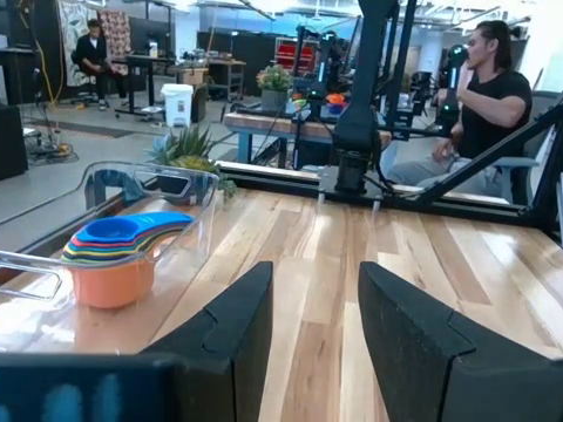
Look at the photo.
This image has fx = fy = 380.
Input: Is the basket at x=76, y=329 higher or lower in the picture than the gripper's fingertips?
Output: lower
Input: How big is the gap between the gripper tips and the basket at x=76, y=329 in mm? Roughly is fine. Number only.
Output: 331
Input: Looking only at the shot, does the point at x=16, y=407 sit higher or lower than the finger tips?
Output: lower
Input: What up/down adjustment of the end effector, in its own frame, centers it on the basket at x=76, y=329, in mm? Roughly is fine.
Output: down by 167
